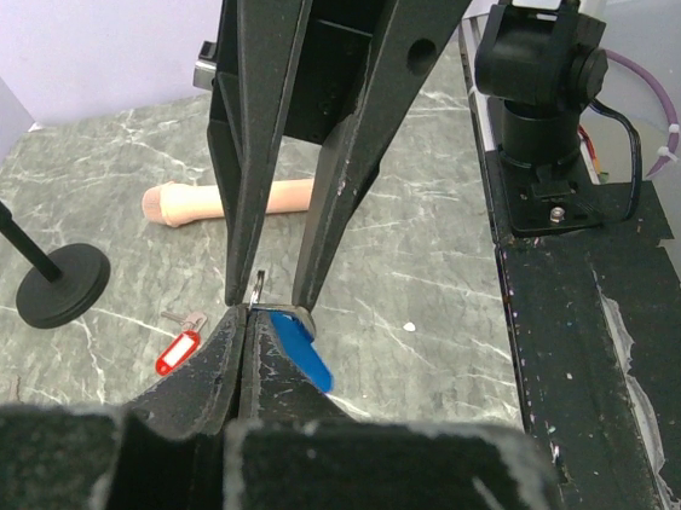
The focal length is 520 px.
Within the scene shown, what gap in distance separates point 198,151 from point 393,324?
1.229 ft

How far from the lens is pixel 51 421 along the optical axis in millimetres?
32

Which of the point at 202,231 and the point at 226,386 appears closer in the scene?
the point at 226,386

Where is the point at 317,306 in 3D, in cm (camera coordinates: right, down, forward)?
(-2.2, 4.5, 46.3)

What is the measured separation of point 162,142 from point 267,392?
68.1cm

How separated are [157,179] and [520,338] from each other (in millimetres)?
465

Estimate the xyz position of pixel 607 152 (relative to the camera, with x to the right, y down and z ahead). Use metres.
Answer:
(0.241, -0.093, 0.509)

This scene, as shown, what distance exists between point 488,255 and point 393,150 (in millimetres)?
175

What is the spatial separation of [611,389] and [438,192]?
0.762 feet

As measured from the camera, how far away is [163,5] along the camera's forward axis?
701 mm

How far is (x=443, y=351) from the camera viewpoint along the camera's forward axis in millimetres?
413

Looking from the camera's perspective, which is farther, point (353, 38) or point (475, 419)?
point (475, 419)

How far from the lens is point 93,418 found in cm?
3.3

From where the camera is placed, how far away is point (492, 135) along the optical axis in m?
0.554

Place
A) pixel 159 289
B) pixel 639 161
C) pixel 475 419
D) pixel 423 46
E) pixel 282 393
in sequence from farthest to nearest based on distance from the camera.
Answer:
pixel 159 289, pixel 639 161, pixel 475 419, pixel 423 46, pixel 282 393

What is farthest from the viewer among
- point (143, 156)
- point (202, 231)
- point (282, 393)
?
point (143, 156)

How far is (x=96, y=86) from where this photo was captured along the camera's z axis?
2.633 ft

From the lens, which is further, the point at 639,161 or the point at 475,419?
the point at 639,161

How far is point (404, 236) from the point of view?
0.496 m

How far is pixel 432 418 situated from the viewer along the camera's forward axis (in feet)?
1.248

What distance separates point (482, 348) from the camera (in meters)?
0.408

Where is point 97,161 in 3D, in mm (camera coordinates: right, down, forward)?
(-347, -135, 709)

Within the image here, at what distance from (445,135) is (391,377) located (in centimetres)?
28.8
